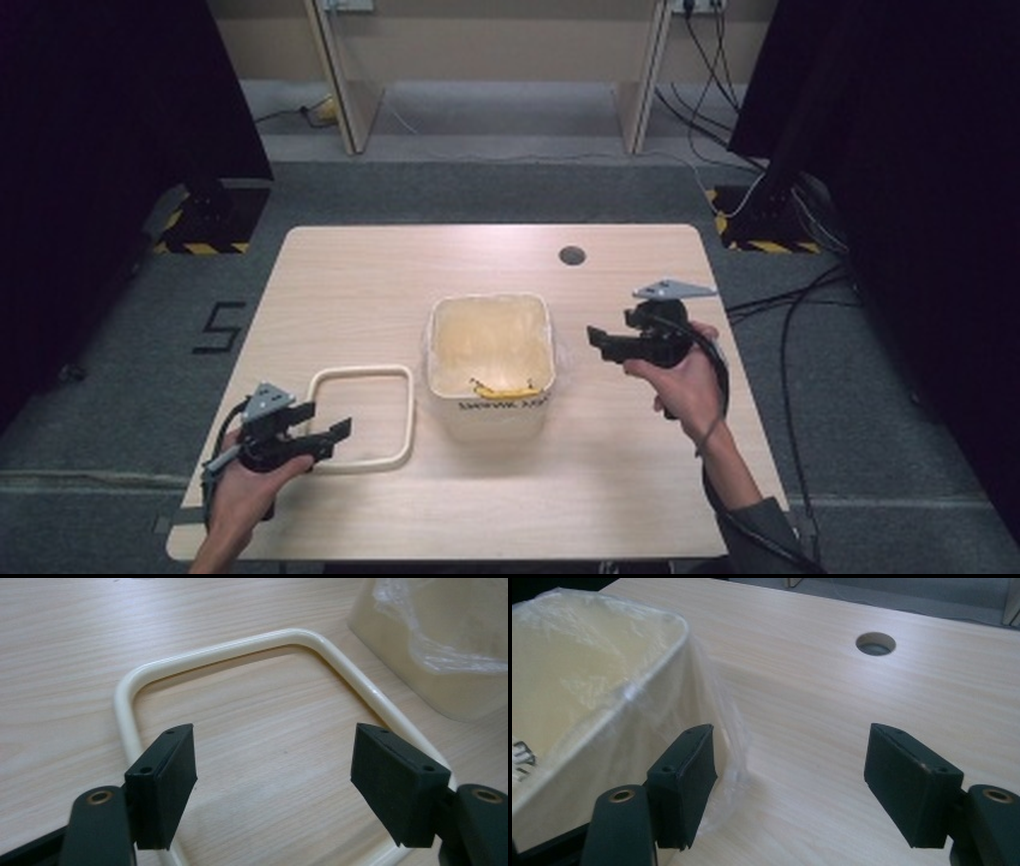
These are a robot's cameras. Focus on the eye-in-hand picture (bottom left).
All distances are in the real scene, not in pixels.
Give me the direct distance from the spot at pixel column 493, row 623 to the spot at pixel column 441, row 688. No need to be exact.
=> Roughly 5 cm
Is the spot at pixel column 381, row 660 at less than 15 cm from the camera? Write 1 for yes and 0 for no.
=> 0
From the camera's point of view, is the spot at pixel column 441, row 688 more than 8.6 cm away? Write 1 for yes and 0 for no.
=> 1
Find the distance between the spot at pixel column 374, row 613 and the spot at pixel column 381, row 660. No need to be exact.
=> Roughly 4 cm
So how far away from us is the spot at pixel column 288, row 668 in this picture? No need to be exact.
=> Roughly 20 cm
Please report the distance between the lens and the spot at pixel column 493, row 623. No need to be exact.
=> Roughly 15 cm
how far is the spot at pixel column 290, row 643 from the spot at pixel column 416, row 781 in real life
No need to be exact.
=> Roughly 16 cm
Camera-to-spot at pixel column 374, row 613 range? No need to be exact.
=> Roughly 21 cm
